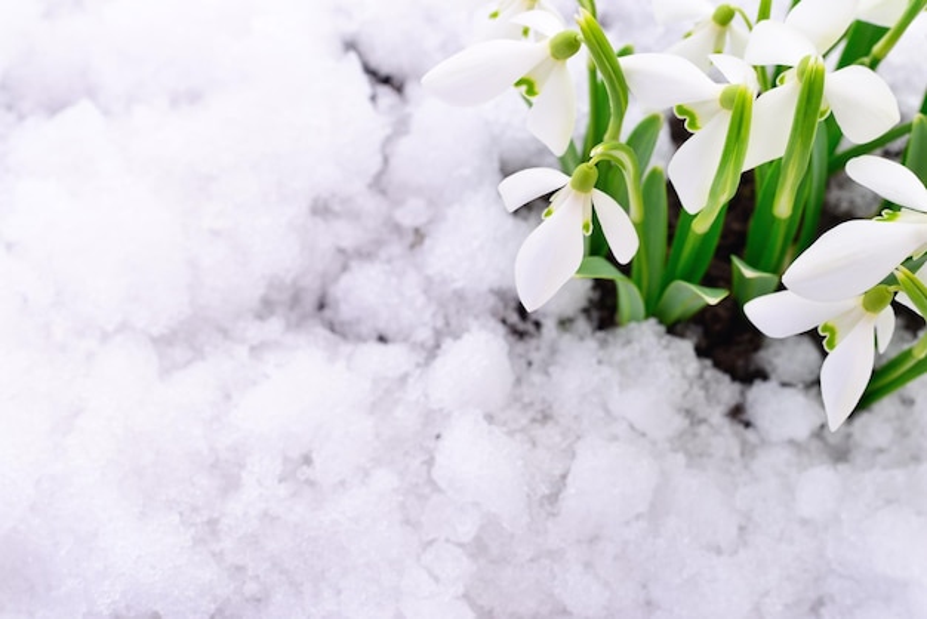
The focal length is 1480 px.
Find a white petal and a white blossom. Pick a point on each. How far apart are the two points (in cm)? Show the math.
White petal: at (483, 70), depth: about 25.7 cm
White blossom: at (520, 71), depth: about 25.9 cm
Difference in the image plane: about 0.7 cm
Depth difference = 25.9 - 25.7 = 0.2 cm
Total distance = sqrt(difference in the image plane^2 + depth difference^2) = sqrt(0.7^2 + 0.2^2) = 0.7 cm
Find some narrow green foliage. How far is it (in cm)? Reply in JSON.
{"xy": [729, 160], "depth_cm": 25.0}
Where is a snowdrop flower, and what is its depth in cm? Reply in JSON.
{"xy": [695, 110], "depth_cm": 25.6}
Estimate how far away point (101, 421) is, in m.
0.328
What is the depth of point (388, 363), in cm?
34.1
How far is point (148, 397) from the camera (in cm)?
33.3
